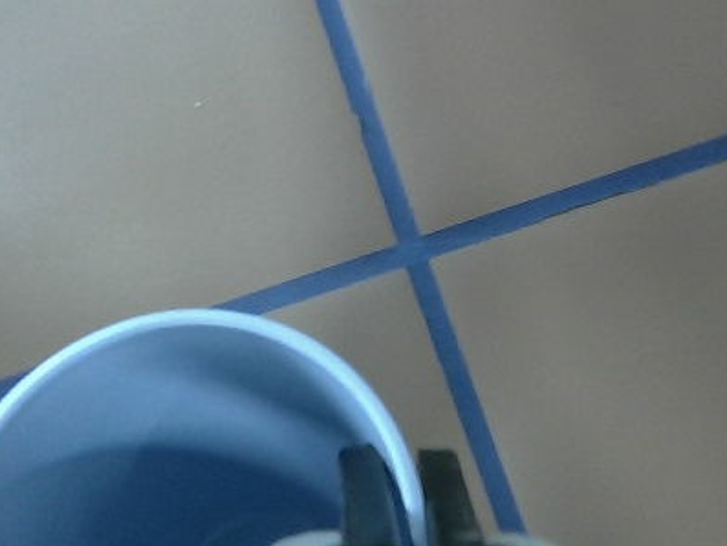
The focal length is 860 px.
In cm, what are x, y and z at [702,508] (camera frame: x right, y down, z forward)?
(12.6, 8.8, 32.0)

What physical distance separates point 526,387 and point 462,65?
13.3cm

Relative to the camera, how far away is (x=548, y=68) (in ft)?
1.145

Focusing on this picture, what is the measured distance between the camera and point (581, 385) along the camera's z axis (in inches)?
13.05

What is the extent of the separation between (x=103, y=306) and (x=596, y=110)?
21.7 cm

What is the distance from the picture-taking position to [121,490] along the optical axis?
190mm

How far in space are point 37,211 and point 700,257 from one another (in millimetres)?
273

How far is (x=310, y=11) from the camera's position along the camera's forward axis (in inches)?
14.32

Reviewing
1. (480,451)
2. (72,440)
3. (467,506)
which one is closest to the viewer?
(467,506)

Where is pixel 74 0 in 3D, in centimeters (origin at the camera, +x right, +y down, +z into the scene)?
(-12.7, -12.0, 37.7)

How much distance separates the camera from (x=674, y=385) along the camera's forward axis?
0.327 metres

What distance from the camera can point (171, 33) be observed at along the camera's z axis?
1.213 feet

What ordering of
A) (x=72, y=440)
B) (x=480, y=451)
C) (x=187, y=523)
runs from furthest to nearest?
1. (x=480, y=451)
2. (x=187, y=523)
3. (x=72, y=440)

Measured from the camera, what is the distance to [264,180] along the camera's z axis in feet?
1.170

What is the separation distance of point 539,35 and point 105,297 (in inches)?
8.22

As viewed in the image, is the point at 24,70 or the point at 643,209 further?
the point at 24,70

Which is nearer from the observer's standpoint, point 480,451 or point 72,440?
point 72,440

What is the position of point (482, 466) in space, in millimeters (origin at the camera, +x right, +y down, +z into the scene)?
(46, 75, 332)

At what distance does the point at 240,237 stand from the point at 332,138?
2.19 inches

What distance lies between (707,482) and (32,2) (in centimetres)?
34.5

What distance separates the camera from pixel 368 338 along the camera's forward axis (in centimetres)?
34.3

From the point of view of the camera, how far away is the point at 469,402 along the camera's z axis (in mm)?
335
